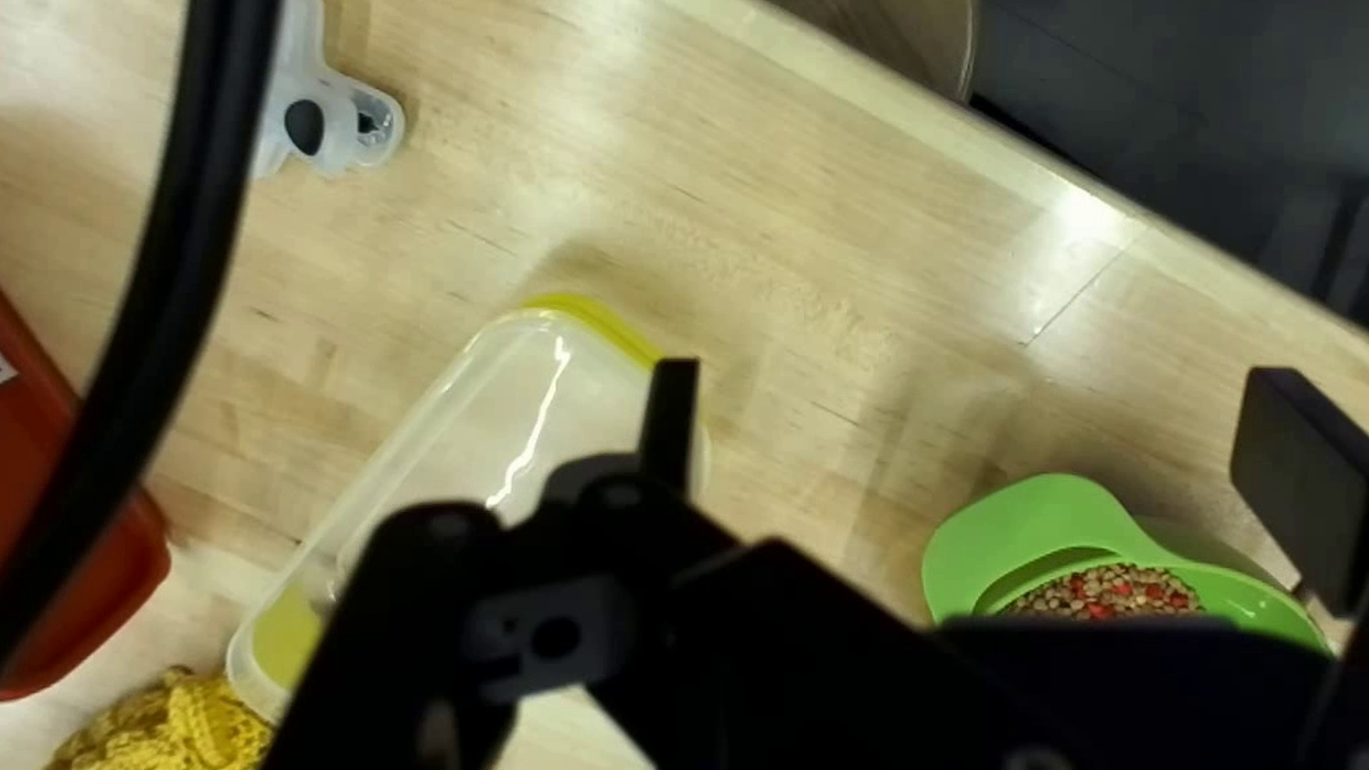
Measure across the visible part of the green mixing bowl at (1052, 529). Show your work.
Real size: about 14.0 cm
Opposite edges: (929, 542), (1259, 568)
Apparent size = sqrt((1259 - 929)^2 + (568 - 542)^2) = 331 px
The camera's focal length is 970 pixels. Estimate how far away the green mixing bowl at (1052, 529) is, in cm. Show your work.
Distance from the camera = focal length * real size / apparent size = 970 * 14.0 / 331 = 41.0 cm
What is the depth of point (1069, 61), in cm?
139.9
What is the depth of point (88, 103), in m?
0.418
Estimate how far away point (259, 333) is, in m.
0.449
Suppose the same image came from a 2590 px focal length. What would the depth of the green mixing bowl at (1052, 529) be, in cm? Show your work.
Distance from the camera = focal length * real size / apparent size = 2590 * 14.0 / 331 = 109.5 cm
